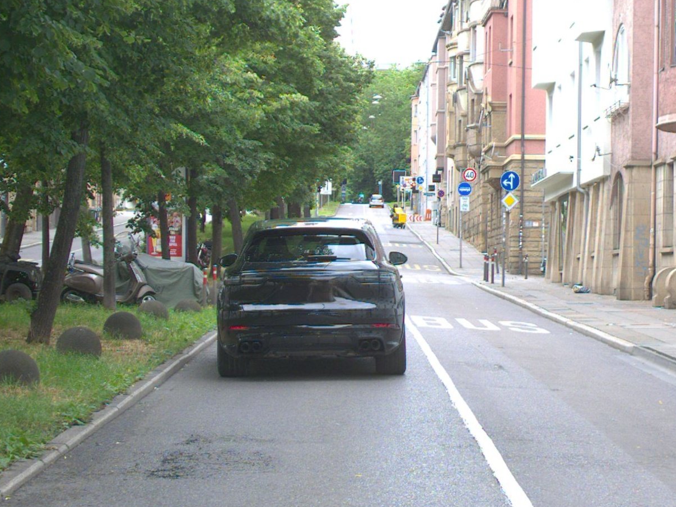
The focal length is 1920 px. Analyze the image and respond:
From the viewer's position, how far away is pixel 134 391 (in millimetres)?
17141

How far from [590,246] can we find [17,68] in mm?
42692

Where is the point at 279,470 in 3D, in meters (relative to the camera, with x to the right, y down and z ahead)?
(-0.38, 1.41, 12.62)

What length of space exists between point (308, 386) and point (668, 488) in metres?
7.59

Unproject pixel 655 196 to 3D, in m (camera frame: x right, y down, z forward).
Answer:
(7.36, -1.30, 44.34)

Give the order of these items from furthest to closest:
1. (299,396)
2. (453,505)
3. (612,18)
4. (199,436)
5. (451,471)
(612,18)
(299,396)
(199,436)
(451,471)
(453,505)

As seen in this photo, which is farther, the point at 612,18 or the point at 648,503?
the point at 612,18

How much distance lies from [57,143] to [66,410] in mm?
6845

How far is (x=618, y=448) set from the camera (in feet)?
46.7

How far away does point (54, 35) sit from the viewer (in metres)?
14.4

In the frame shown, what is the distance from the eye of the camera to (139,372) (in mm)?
19031

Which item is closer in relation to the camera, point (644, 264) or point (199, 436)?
point (199, 436)

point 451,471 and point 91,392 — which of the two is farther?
point 91,392

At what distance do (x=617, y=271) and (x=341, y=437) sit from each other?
35291 mm

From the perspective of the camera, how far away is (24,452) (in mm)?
12096

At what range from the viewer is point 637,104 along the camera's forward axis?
44816 mm

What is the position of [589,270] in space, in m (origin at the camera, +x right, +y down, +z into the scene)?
(7.13, 0.49, 54.36)

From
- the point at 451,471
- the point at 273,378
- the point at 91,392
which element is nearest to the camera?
the point at 451,471

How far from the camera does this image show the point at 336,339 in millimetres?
18713

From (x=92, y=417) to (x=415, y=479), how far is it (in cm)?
355

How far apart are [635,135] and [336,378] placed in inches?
1083

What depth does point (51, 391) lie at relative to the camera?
16.4 m

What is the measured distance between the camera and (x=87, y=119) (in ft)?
72.4
